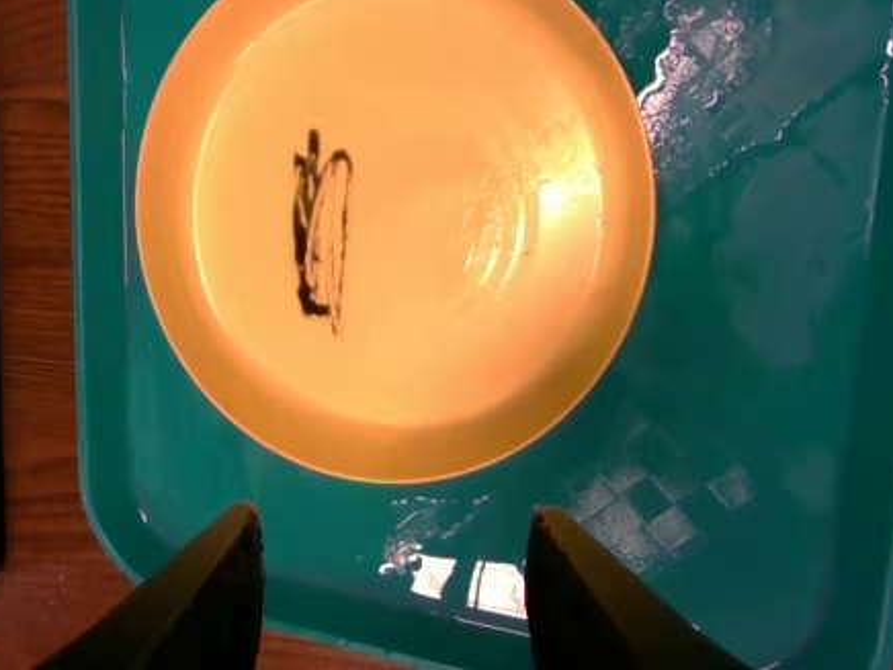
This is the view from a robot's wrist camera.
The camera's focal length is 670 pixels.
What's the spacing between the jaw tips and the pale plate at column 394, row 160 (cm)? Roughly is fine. Approximately 17 cm.
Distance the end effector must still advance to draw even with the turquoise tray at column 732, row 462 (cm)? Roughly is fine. Approximately 10 cm.
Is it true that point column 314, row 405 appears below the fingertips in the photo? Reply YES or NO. NO.
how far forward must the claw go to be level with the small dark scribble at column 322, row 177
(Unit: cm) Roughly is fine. Approximately 17 cm.
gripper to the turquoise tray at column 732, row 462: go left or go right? Right.
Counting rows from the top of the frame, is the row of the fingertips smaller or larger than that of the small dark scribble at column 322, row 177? Larger.
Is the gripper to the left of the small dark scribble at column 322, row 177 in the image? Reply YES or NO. NO.
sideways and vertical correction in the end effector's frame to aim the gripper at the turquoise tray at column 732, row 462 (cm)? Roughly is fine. 11 cm to the right, then 7 cm down.
